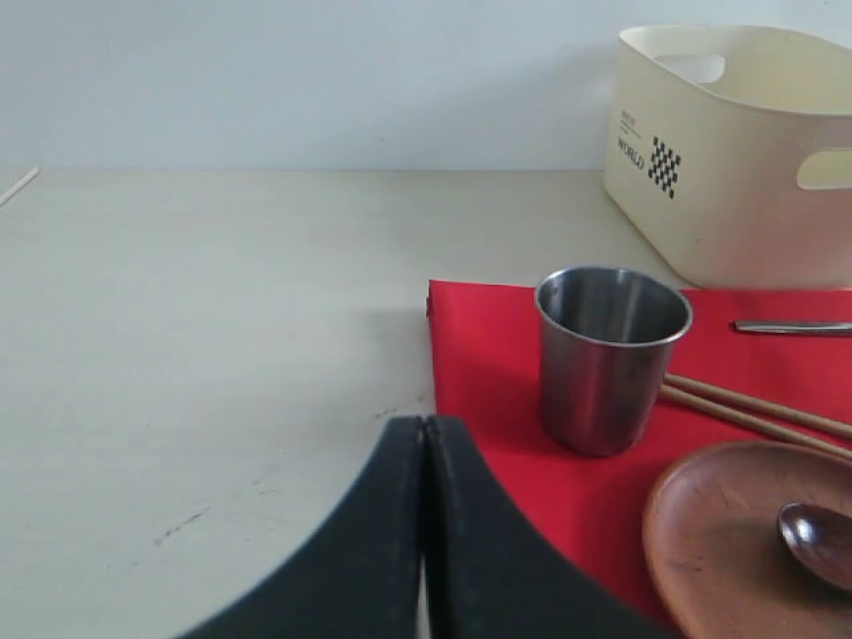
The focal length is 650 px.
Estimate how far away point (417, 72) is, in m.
0.614
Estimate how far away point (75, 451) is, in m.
0.350
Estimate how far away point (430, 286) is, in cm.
45.7
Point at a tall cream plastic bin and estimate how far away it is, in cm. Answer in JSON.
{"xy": [728, 167], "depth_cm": 43.2}
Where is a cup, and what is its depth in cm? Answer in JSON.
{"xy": [614, 322], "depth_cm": 35.7}
